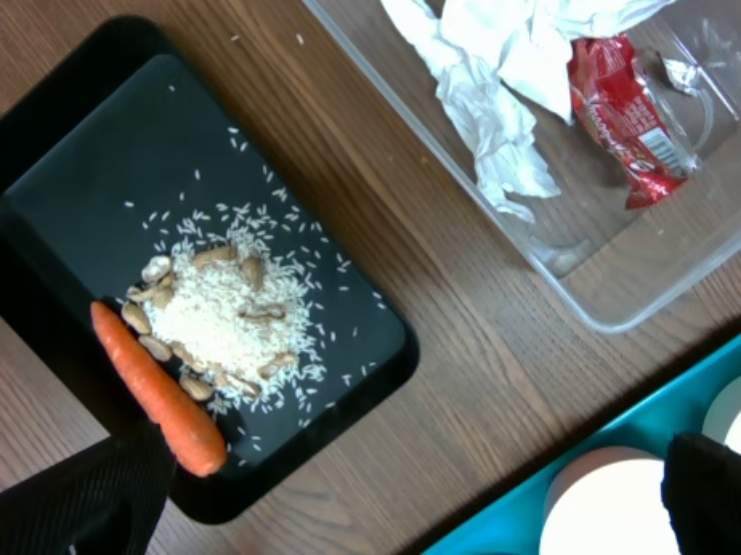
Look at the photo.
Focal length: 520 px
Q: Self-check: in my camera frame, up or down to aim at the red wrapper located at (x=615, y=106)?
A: Shift up.
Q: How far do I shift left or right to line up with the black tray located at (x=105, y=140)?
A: From here, 20.1 centimeters to the left.
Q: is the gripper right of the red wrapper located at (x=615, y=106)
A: Nope.
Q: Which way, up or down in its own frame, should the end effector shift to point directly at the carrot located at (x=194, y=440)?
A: It's down.
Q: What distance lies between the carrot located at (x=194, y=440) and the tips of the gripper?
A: Close to 28.1 centimeters.
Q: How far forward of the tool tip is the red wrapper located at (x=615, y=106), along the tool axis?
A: It's 25.0 centimeters.
